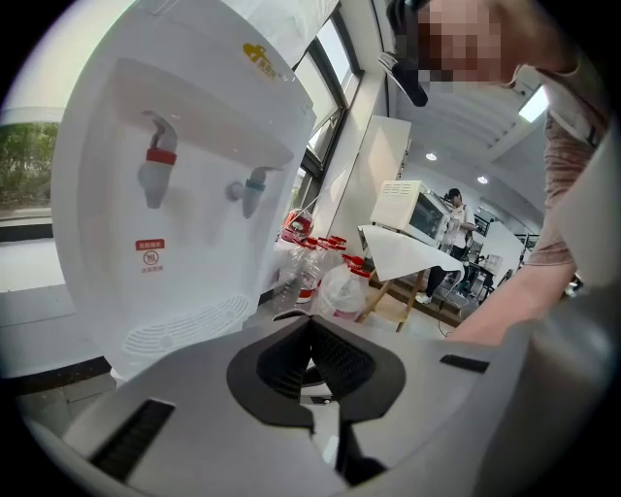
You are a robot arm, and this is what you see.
Measured from the camera, the point at column 365, row 358 is 2.1 in away.
Taking depth into account, the point at column 362, row 143 and the point at column 342, row 222 are 33.3 in apart.
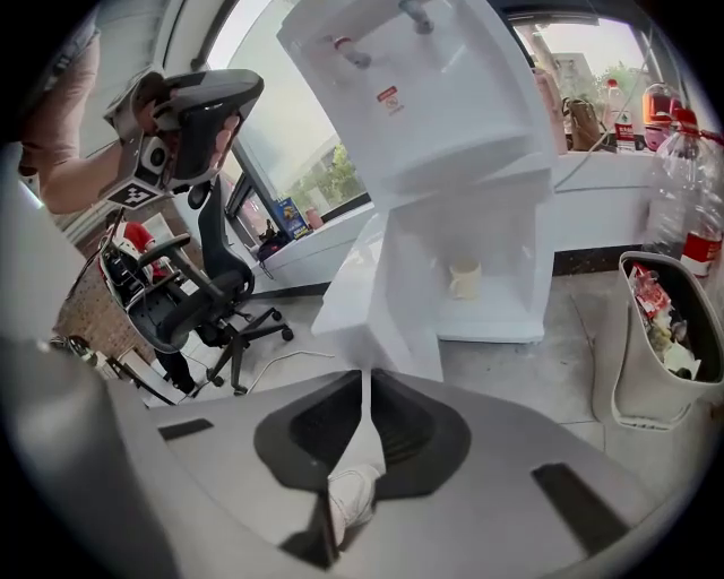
Measured from the camera, the small cup near column 460, row 281 is 16.3 in away.
Taking depth into account, the point at column 269, row 144 and the small cup near column 460, row 281 are 57.5 in apart.
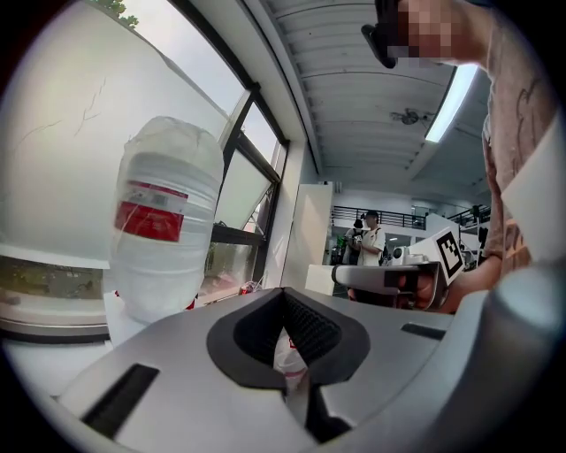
Measured from the camera, the point at column 378, row 161 is 89.1 in away.
Taking depth into account, the point at column 355, row 325 and the bottle near column 164, row 230 are 11.6 in apart.
